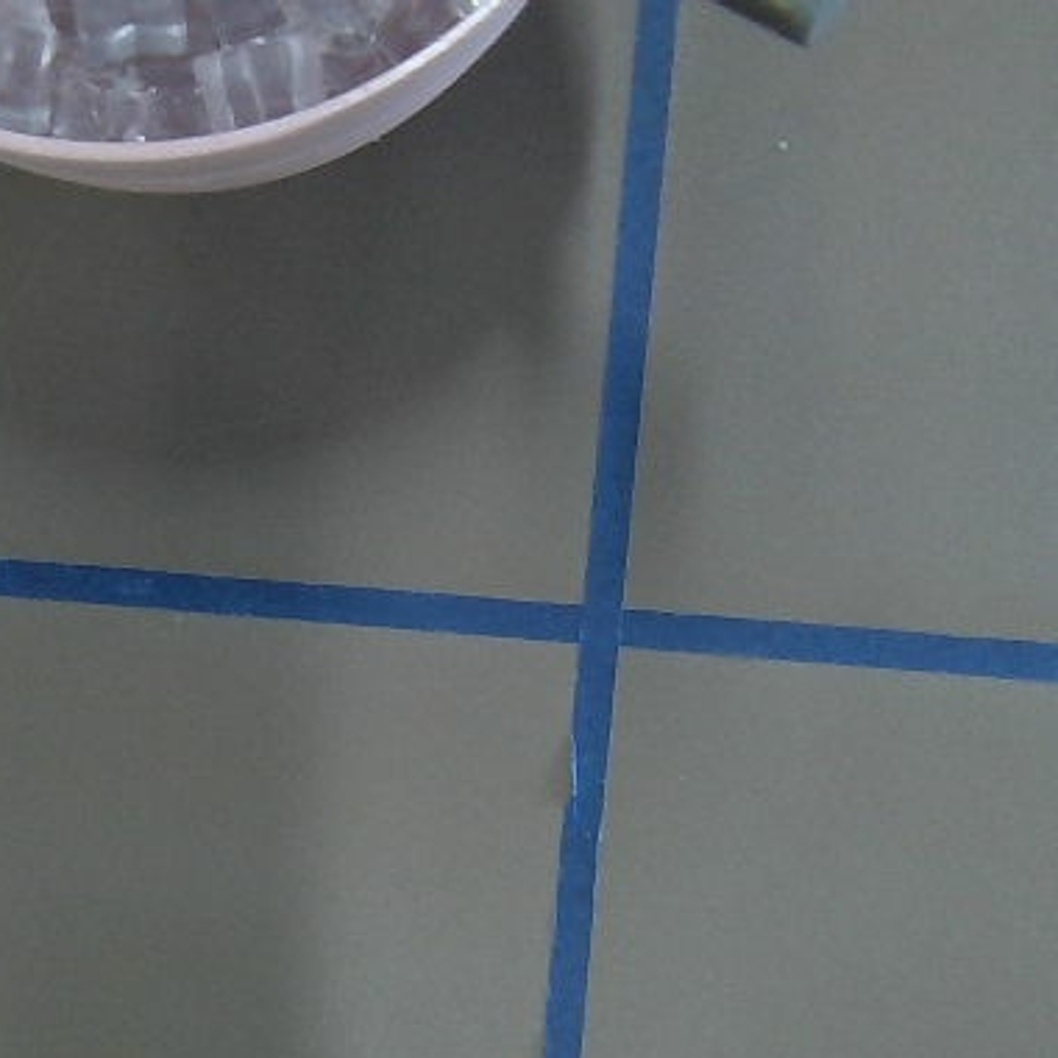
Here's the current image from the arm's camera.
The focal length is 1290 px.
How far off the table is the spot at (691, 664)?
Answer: ~0.0 centimetres
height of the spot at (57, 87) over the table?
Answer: ~5.0 centimetres
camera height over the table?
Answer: ~33.4 centimetres
